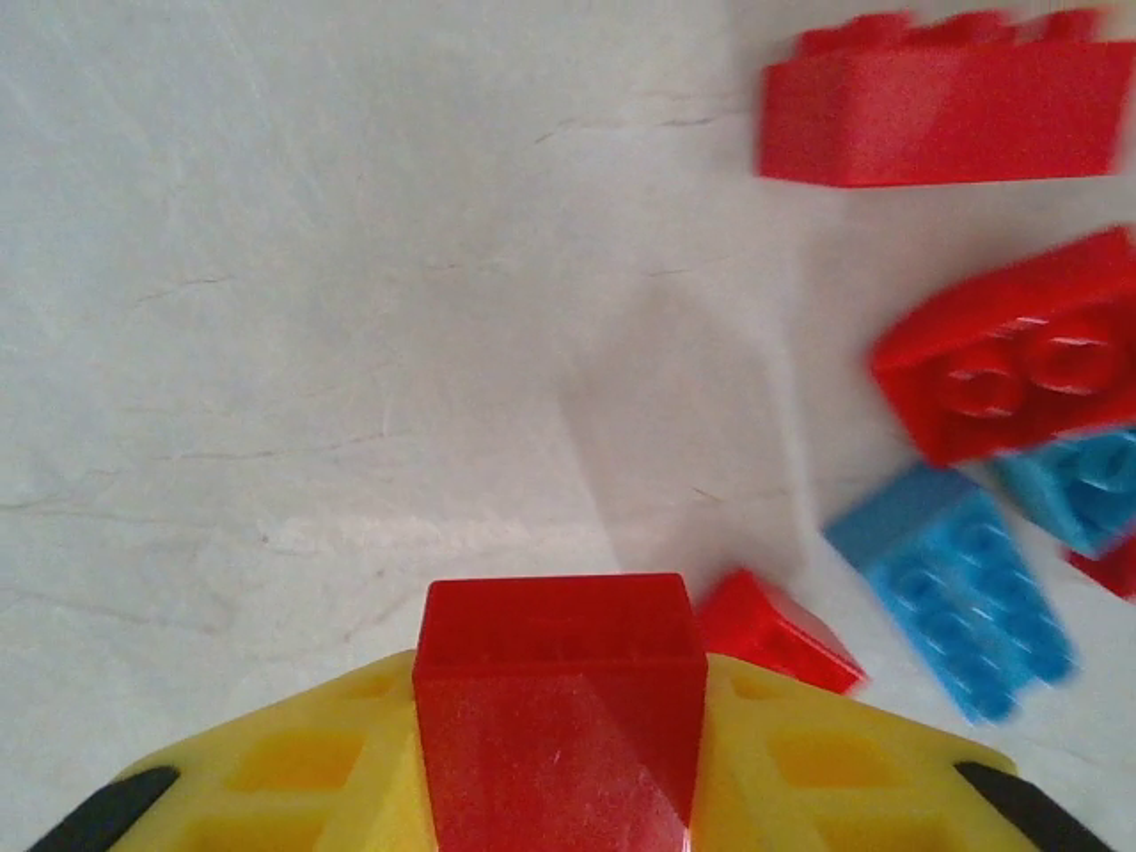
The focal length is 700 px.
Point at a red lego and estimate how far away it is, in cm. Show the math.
Location: (556, 710)
Edge pixels: (418, 712), (703, 712)
Span in pixels = 703 - 418 = 285 px
Actual span ≈ 3.0 cm
Depth = focal length * actual span / span in pixels = 700 * 3.0 / 285 = 7.4 cm
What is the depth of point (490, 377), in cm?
13.9
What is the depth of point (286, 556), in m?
0.147
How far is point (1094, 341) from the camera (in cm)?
12.8
